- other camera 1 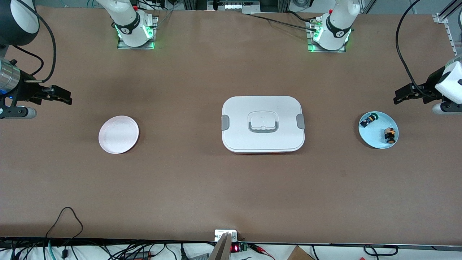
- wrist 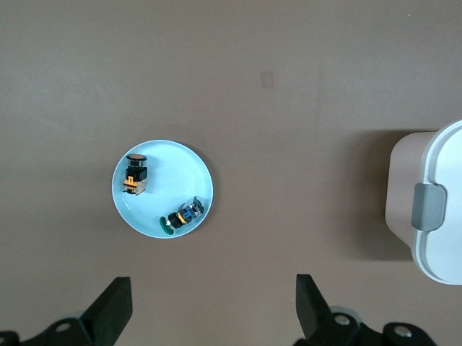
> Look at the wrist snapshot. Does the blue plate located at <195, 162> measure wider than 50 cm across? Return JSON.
{"answer": false}
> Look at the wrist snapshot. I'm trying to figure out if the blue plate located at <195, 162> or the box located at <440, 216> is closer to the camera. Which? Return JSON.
{"answer": "box"}
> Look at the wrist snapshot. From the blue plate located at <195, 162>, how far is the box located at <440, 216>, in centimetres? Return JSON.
{"answer_cm": 38.2}
